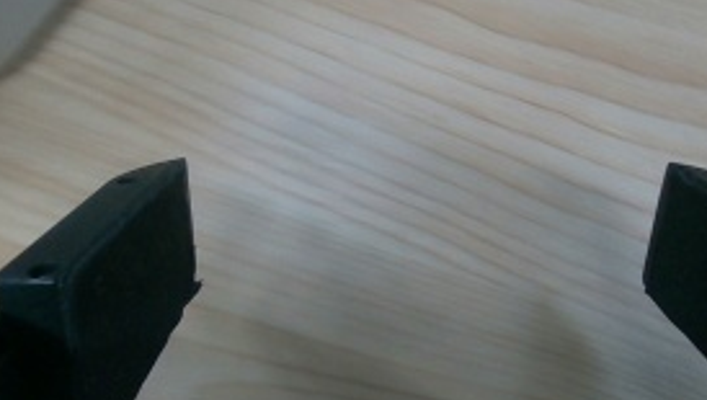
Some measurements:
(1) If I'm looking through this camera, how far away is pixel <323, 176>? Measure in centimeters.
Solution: 13.2 centimeters.
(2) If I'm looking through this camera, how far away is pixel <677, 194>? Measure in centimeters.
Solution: 8.0 centimeters.
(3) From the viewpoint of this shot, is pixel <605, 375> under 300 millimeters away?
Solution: Yes.
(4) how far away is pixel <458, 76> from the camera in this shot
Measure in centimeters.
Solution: 14.3 centimeters.
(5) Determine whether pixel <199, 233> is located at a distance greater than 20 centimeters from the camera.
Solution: No.
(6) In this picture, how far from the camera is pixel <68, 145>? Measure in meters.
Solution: 0.139 meters.
